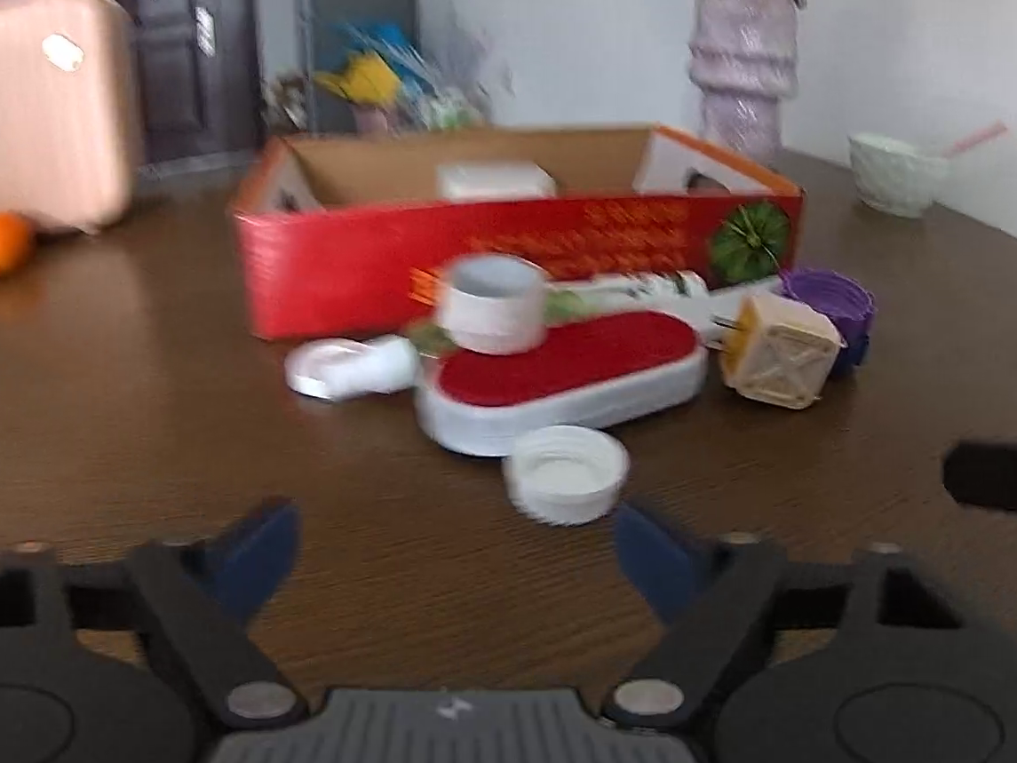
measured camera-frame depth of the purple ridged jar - 29.8 centimeters
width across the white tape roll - 4.5 centimeters
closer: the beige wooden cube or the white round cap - the white round cap
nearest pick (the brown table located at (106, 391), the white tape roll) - the white tape roll
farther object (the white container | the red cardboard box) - the white container
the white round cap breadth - 4.4 centimeters
